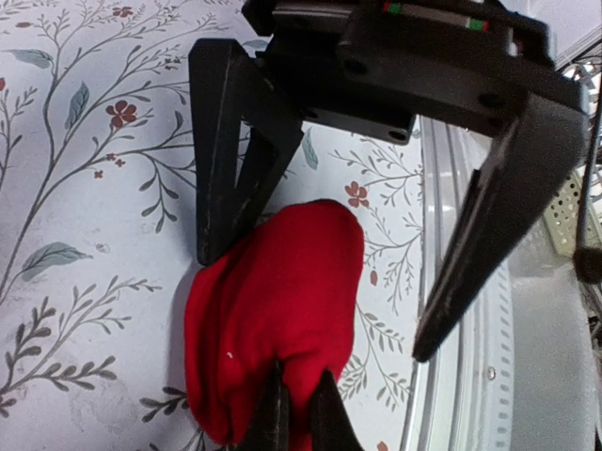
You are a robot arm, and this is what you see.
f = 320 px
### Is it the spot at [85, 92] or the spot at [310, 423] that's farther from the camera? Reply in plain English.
Of the spot at [85, 92] and the spot at [310, 423], the camera is farther from the spot at [85, 92].

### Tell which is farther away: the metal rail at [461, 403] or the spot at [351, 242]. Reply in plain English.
In terms of distance to the camera, between the metal rail at [461, 403] and the spot at [351, 242] the larger belongs to the metal rail at [461, 403].

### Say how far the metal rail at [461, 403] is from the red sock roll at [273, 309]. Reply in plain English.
The estimated distance from the red sock roll at [273, 309] to the metal rail at [461, 403] is 6.1 inches.

